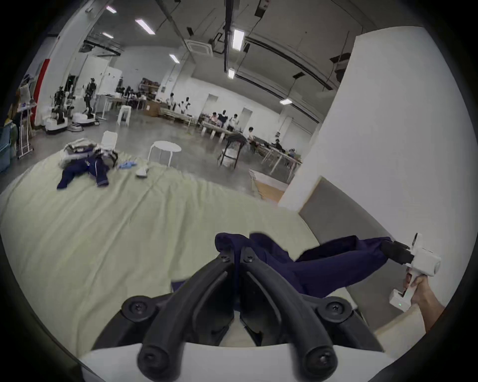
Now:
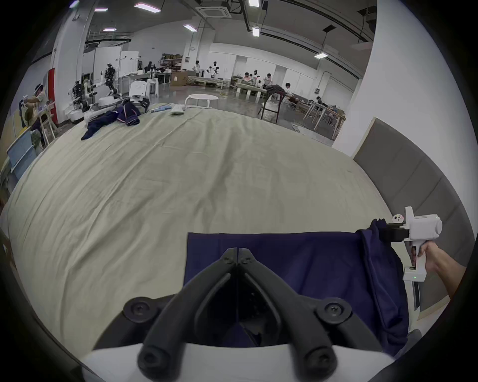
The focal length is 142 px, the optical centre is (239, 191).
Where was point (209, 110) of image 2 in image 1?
[170, 172]
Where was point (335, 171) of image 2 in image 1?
[274, 235]
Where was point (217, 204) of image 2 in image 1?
[174, 280]
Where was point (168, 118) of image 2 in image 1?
[134, 182]
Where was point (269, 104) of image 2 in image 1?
[229, 151]
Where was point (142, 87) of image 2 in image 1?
[113, 140]
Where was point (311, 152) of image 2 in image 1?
[255, 218]
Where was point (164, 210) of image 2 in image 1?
[140, 284]
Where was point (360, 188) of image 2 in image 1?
[298, 246]
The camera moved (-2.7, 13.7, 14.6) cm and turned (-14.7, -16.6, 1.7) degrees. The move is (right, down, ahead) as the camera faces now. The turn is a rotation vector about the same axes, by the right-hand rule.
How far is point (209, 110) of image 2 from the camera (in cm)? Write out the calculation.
Same point in image 1: (170, 172)
Lens distortion: too large to triangulate
Depth by eye ≈ 73.2 cm
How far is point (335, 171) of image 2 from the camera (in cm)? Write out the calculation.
Same point in image 1: (274, 235)
Lens distortion: too large to triangulate
Depth by eye ≈ 53.3 cm
